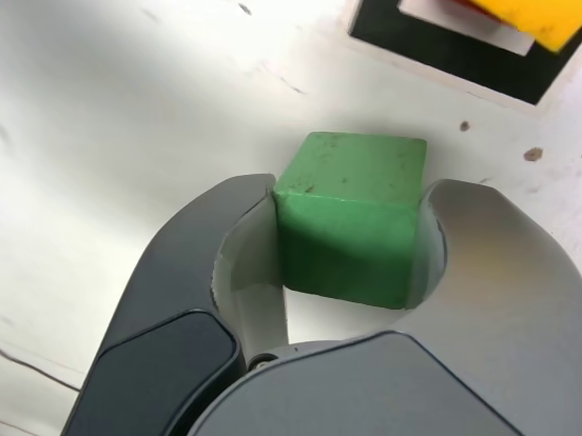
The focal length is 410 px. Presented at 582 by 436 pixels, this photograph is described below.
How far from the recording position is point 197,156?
0.867 feet

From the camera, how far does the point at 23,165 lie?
305 mm

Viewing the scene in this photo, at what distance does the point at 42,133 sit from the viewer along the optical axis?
282mm

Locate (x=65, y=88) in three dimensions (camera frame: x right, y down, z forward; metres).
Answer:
(-0.144, -0.082, 0.256)

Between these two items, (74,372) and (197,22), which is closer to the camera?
(197,22)

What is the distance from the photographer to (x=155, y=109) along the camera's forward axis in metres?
0.251

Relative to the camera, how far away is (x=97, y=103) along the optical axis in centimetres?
25.8

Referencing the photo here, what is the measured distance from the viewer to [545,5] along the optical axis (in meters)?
0.111

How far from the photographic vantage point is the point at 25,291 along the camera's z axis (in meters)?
0.408

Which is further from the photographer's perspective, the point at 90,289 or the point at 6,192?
the point at 90,289

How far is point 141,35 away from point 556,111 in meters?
0.219

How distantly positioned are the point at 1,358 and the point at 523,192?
1.996ft

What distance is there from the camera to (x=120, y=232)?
1.057ft

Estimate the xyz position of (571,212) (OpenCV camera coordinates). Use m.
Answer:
(0.155, -0.003, 0.230)

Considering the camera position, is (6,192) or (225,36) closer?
(225,36)

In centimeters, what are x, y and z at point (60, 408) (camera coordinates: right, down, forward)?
(-32.3, 26.7, 56.3)

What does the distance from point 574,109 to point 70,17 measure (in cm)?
27.0

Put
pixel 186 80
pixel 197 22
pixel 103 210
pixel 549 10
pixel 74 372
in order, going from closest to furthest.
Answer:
1. pixel 549 10
2. pixel 197 22
3. pixel 186 80
4. pixel 103 210
5. pixel 74 372

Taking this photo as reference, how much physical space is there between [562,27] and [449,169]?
0.121m

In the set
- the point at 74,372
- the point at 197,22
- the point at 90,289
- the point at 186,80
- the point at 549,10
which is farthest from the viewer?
the point at 74,372

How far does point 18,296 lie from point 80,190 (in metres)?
0.196

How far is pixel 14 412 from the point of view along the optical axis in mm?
614

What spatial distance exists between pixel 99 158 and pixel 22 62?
0.074m
